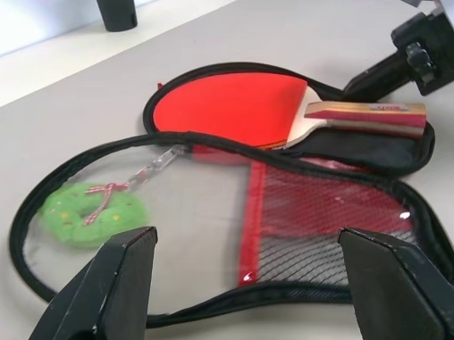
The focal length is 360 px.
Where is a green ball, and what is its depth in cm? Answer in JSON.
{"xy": [86, 211], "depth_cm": 25.2}
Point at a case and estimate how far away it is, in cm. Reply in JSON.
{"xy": [309, 234], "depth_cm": 22.6}
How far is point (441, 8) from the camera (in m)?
0.263
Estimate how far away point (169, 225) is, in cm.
24.6
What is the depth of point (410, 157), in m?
0.279
